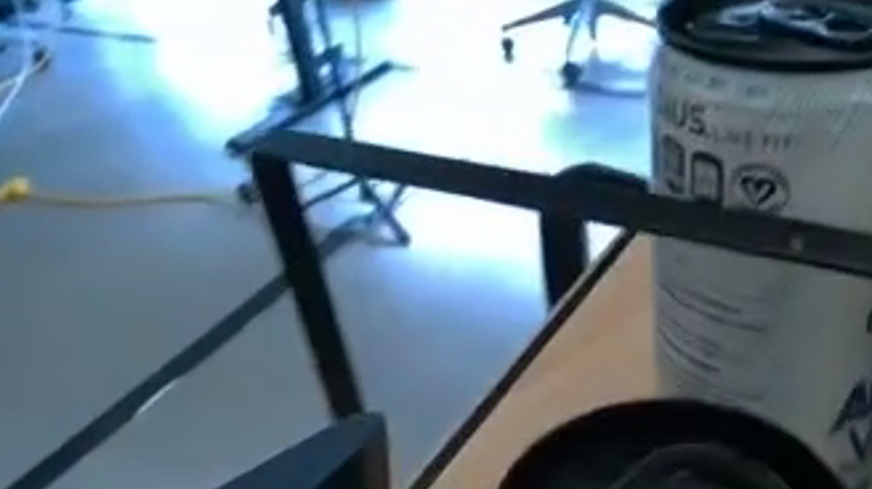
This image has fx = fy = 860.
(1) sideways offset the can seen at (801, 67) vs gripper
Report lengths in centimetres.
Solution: Right by 3.0 cm
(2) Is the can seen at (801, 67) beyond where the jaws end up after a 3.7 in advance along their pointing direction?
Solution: No
